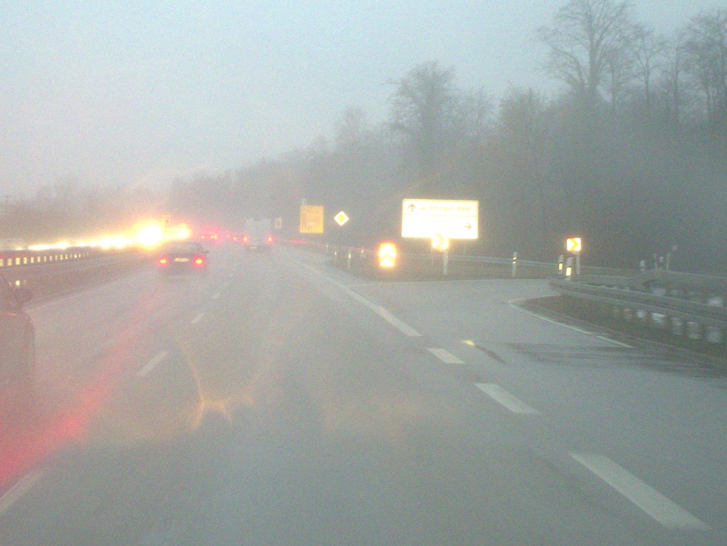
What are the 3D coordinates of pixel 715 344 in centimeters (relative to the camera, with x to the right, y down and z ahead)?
(522, 105, 2516)

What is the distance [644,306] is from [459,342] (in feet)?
30.4

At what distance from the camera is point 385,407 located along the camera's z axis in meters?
67.1

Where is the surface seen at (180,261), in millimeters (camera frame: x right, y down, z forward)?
(-6218, -369, 57357)

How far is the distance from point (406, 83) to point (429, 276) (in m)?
9.91

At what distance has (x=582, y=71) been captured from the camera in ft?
217

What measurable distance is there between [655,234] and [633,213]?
4.26 feet

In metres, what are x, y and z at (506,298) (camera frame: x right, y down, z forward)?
(5.64, 1.02, 66.93)

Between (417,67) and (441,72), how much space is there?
0.96m

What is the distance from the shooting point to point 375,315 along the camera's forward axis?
60442 mm

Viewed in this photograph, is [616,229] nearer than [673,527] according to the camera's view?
No

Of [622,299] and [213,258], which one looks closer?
[213,258]

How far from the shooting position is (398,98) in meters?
66.9

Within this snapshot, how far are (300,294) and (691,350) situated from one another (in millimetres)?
42676

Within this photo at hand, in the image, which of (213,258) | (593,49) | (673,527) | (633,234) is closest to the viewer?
(673,527)

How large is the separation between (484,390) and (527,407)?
1807 mm

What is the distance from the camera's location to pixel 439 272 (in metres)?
63.3

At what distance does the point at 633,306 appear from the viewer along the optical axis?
7160 centimetres

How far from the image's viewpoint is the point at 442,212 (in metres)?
67.2

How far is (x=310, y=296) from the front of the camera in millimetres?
60443

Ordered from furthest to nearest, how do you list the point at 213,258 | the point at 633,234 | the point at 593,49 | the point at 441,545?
the point at 633,234
the point at 593,49
the point at 213,258
the point at 441,545

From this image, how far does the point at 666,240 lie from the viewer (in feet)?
234

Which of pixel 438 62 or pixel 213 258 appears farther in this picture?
pixel 438 62
